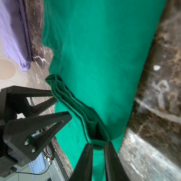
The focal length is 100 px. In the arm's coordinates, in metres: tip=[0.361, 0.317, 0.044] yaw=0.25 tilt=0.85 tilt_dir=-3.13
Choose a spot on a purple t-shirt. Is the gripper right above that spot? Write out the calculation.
Purple t-shirt: at (13, 31)
Spot straight below the gripper: (113, 136)
Offset right in the picture ~ -0.348 m
Offset up in the picture ~ 0.142 m
Picture right, in the arm's axes = (cos(yaw), sin(yaw)) = (cos(0.25), sin(0.25)) = (0.969, 0.247)
Picture up, in the arm's axes = (-sin(yaw), cos(yaw)) = (-0.247, 0.969)
Move = offset right * picture right + offset up * picture up = -0.348 * (0.969, 0.247) + 0.142 * (-0.247, 0.969) = (-0.372, 0.052) m
Target = tip + move = (0.361, 0.317) + (-0.372, 0.052) = (-0.011, 0.369) m
Distance to move = sqrt((-0.372)**2 + 0.052**2) = 0.376 m
Lined up (within 0.02 m)? 0.376 >= 0.02, so no
